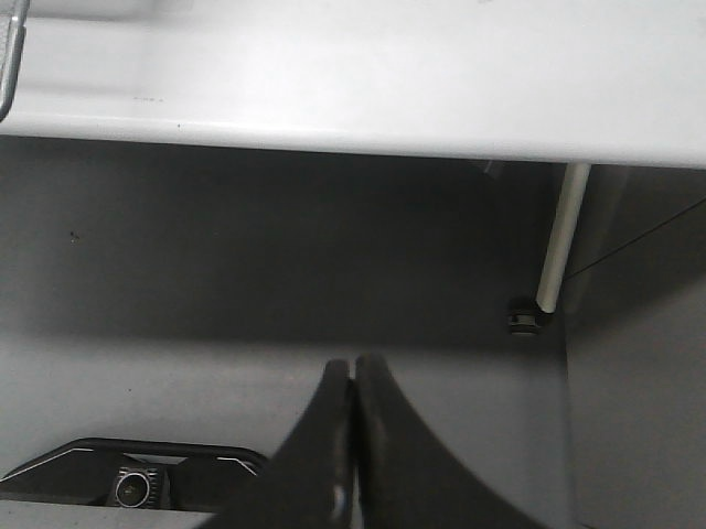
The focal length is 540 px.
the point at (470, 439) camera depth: 41.6 inches
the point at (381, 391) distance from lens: 3.8 inches
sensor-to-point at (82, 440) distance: 39.7 inches
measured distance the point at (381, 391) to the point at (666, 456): 28.8 inches
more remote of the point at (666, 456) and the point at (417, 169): The point at (417, 169)
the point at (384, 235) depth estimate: 46.5 inches
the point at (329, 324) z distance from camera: 44.2 inches
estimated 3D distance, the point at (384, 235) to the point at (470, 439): 17.6 inches
